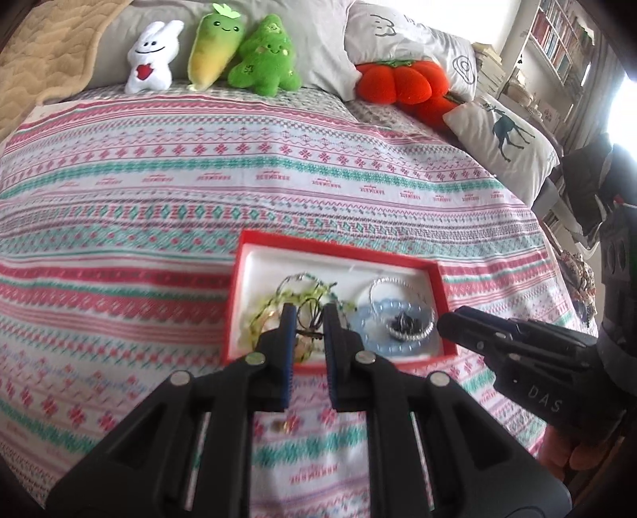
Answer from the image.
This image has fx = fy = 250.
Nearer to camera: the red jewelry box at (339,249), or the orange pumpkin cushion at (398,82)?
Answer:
the red jewelry box
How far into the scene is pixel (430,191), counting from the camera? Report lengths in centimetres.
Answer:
37.5cm
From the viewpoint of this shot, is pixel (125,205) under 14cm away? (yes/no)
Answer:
no
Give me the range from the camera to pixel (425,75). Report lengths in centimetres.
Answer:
55.0cm
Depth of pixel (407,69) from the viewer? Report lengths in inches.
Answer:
21.8in
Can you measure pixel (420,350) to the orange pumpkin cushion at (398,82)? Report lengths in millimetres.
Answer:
722mm
